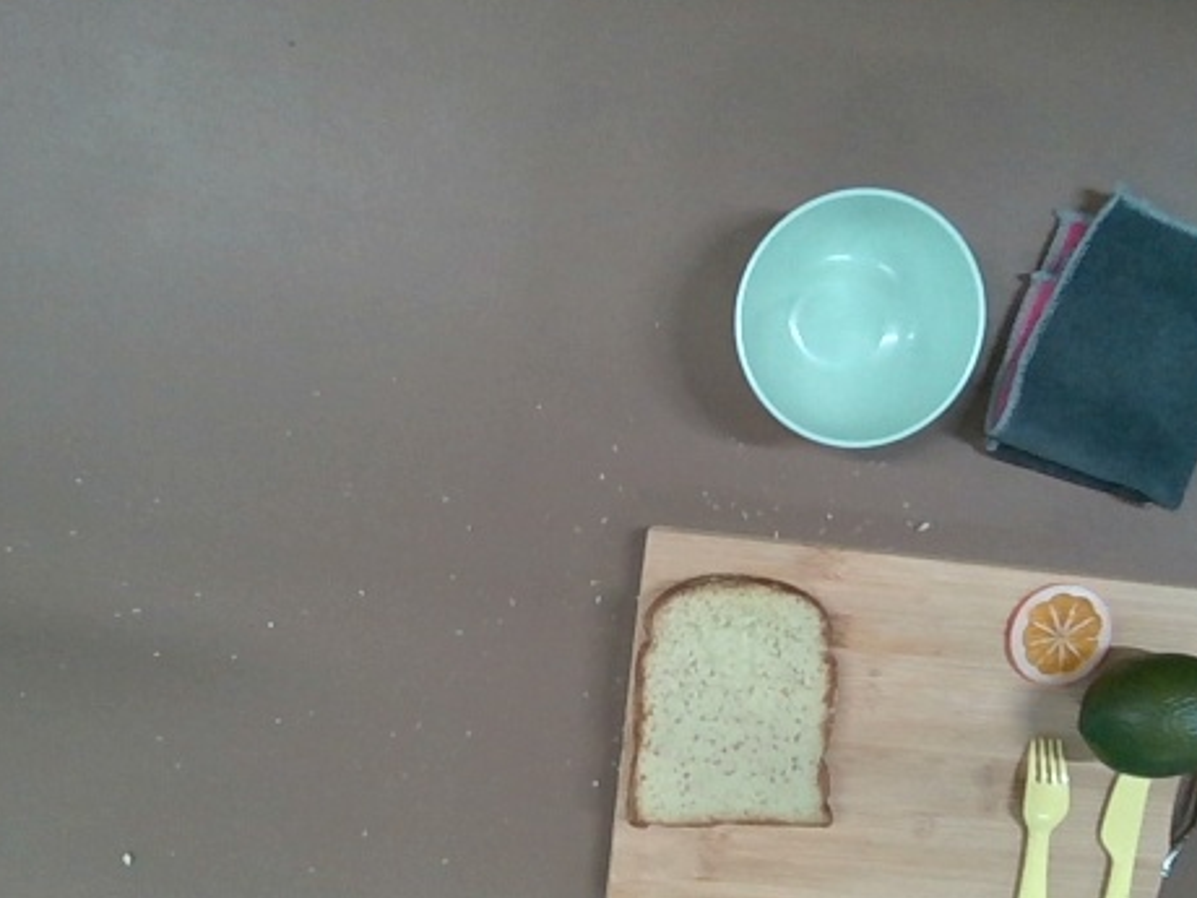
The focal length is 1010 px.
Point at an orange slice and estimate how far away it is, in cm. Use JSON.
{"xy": [1060, 625], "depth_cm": 55.2}
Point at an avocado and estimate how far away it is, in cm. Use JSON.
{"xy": [1164, 714], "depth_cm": 50.9}
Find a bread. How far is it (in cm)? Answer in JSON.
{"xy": [737, 675], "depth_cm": 54.6}
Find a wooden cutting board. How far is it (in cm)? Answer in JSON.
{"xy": [917, 852], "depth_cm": 58.6}
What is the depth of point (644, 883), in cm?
58.6
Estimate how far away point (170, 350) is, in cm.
52.3
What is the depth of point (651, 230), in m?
0.51
